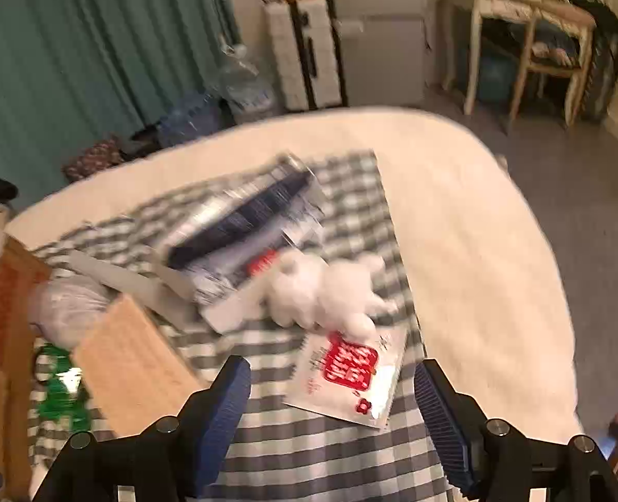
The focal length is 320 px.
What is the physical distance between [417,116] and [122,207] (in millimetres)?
353

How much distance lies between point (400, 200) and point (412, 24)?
1.36 meters

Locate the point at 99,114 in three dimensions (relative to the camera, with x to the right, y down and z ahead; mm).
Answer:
(-1313, -877, 1547)

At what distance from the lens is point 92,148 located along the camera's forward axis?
4.874 feet

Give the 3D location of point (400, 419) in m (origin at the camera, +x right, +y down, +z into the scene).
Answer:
(0.051, 0.095, 0.157)

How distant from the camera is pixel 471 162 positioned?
265 millimetres

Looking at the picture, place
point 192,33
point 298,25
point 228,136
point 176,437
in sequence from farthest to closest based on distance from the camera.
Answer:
point 192,33
point 298,25
point 228,136
point 176,437

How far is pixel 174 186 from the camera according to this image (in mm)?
323

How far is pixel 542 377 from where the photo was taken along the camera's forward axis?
150 millimetres

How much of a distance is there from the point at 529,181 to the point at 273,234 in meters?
1.26

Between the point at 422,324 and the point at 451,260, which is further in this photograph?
the point at 451,260

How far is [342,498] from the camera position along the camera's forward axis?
137 mm

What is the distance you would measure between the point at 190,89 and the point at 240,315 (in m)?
2.02

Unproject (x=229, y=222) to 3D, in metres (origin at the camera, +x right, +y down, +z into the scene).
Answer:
(-0.048, -0.018, 0.188)

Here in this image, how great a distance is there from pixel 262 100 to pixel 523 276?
1.53 metres

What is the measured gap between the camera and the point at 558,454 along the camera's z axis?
48 mm

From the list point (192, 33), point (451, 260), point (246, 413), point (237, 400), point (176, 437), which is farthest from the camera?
point (192, 33)

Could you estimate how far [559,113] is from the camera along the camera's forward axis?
133.4 cm

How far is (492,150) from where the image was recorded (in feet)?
3.91

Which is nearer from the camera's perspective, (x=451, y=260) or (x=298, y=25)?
(x=451, y=260)

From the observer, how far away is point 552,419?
0.13 metres

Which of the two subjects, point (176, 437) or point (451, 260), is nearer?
point (176, 437)

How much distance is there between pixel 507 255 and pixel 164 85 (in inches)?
84.32
